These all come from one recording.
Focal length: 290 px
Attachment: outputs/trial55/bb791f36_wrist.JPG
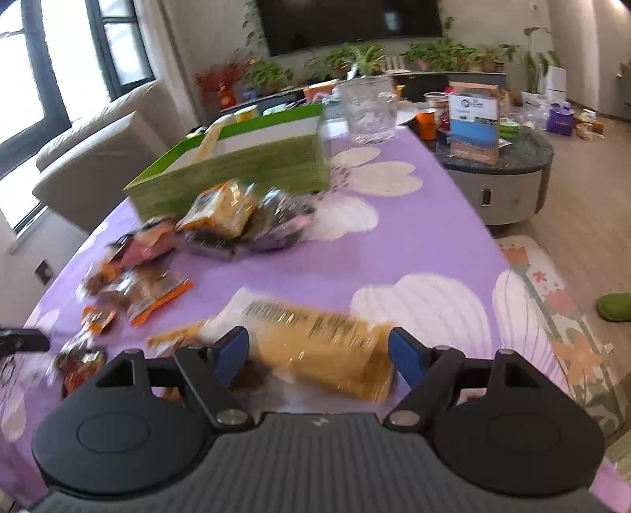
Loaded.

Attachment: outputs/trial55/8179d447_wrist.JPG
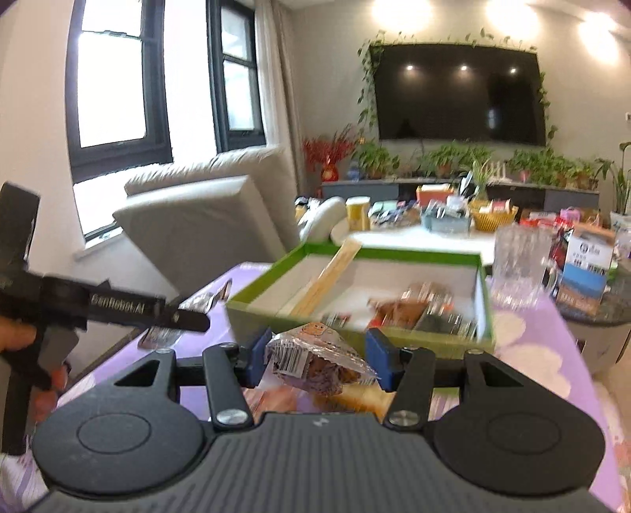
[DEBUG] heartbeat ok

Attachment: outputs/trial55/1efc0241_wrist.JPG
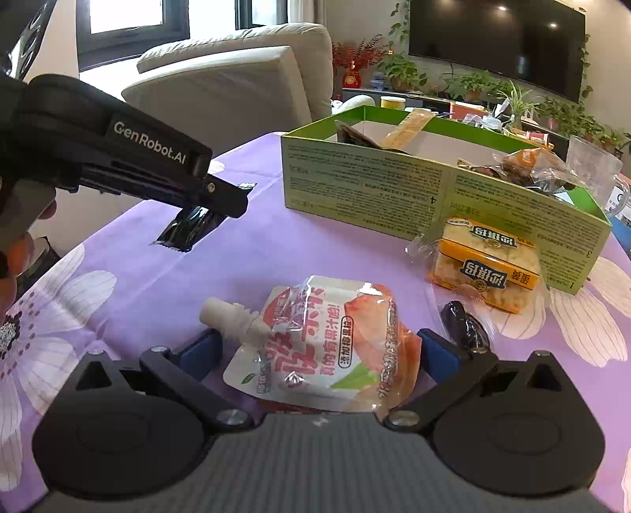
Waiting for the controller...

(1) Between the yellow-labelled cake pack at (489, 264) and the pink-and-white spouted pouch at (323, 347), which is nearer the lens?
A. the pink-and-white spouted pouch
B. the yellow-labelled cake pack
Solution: A. the pink-and-white spouted pouch
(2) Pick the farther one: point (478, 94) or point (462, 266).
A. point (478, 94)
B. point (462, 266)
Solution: A. point (478, 94)
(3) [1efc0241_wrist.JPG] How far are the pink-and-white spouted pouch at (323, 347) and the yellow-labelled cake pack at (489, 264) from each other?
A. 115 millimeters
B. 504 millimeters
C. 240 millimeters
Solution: A. 115 millimeters
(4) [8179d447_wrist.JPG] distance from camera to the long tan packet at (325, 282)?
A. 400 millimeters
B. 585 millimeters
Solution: A. 400 millimeters
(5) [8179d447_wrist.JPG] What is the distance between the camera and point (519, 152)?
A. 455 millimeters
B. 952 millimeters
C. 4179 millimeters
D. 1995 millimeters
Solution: D. 1995 millimeters
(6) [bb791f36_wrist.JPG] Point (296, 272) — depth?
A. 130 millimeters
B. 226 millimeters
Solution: B. 226 millimeters
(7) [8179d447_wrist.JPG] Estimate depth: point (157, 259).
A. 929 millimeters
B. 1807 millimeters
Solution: A. 929 millimeters
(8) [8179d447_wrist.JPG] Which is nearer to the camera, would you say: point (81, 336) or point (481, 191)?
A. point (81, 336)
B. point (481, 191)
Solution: A. point (81, 336)
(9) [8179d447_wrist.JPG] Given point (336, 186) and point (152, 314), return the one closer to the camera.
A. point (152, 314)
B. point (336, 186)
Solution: A. point (152, 314)
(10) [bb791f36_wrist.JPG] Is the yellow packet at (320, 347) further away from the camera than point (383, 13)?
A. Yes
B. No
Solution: B. No
